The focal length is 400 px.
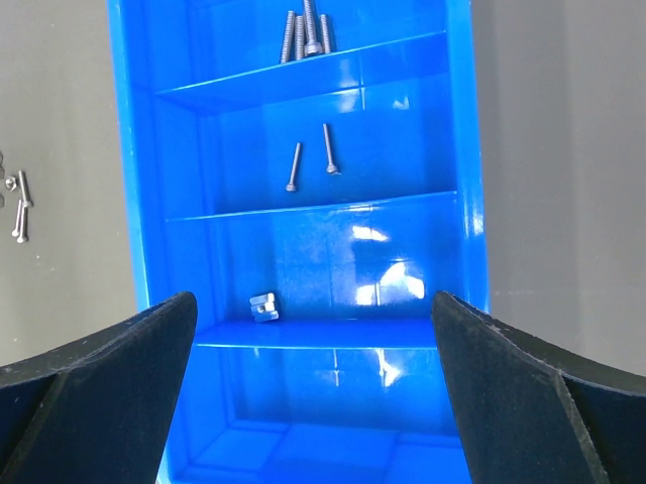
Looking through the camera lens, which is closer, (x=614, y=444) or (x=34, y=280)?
(x=614, y=444)

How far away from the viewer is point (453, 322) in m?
0.125

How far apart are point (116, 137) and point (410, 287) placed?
276 millimetres

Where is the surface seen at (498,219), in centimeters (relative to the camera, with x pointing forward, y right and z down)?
(25.4, 11.3, -1.7)

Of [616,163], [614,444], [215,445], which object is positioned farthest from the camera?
[215,445]

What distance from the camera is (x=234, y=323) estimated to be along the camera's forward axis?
0.993ft

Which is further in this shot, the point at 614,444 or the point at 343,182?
the point at 343,182

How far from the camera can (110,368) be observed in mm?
87

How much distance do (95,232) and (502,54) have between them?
1.156 ft

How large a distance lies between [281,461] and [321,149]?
214 millimetres

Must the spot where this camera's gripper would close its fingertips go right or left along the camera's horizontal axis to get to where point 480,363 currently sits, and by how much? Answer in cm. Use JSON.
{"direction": "right", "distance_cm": 4.6}

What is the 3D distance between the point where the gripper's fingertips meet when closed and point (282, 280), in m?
0.152

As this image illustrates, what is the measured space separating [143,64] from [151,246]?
11.4 cm

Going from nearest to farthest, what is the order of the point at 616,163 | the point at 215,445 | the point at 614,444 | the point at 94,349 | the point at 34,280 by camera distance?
the point at 614,444 → the point at 94,349 → the point at 616,163 → the point at 215,445 → the point at 34,280

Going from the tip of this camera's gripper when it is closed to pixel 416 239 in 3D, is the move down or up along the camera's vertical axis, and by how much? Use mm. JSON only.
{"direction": "up", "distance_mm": 24}

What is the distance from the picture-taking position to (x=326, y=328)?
0.883ft

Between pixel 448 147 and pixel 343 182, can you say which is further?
pixel 343 182

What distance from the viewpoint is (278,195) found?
29.4cm

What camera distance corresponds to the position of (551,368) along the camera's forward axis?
7.8 cm

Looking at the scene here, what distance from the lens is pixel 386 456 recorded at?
0.833 ft

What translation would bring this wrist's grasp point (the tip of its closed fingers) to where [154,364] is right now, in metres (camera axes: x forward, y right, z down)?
(-0.038, -0.044, 0.013)

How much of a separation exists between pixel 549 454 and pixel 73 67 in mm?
430

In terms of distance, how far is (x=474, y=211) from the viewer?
0.180 metres

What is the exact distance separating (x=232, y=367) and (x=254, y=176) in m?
0.152

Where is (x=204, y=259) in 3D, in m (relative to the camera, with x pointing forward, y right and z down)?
(0.291, -0.087, 0.011)

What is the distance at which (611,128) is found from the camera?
232mm

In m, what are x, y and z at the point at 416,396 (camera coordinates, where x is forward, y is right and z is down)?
(0.275, 0.065, 0.106)
